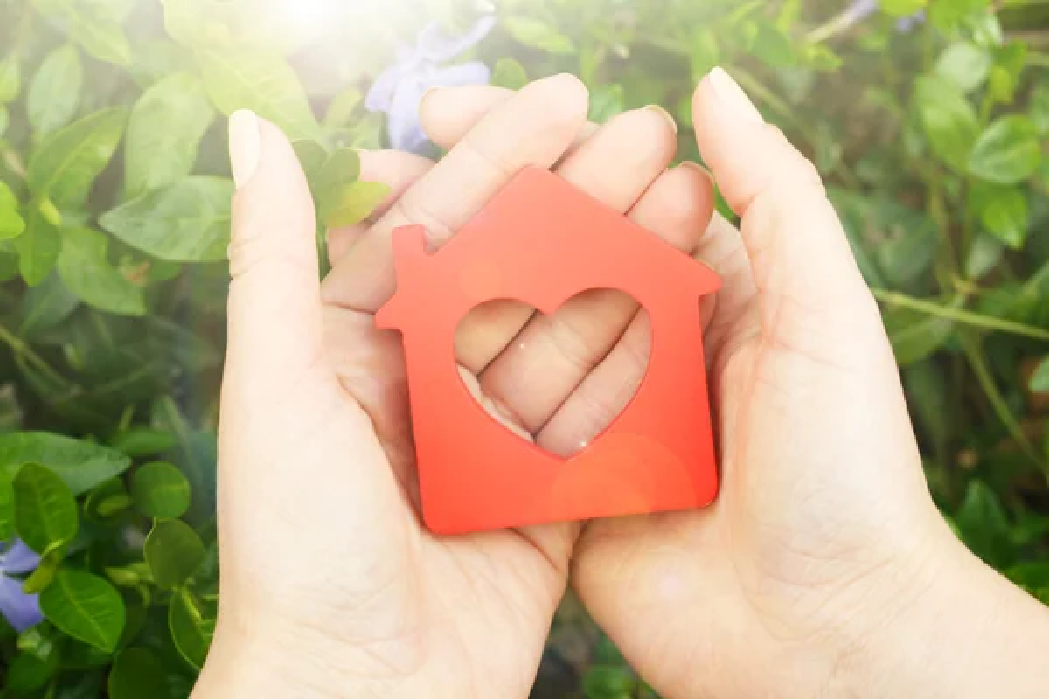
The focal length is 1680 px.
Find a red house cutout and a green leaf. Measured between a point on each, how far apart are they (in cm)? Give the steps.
Red house cutout: at (544, 276), depth ≈ 44.7 cm
Green leaf: at (177, 221), depth ≈ 40.7 cm
Offset across the image ≈ 9.1 cm
Depth offset = 44.7 - 40.7 = 4.0 cm
Distance = √(offset across the image² + depth offset²) = √(9.1² + 4.0²) = 9.9 cm
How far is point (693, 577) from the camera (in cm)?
44.4
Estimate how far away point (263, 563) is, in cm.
40.2
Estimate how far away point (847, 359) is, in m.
0.414
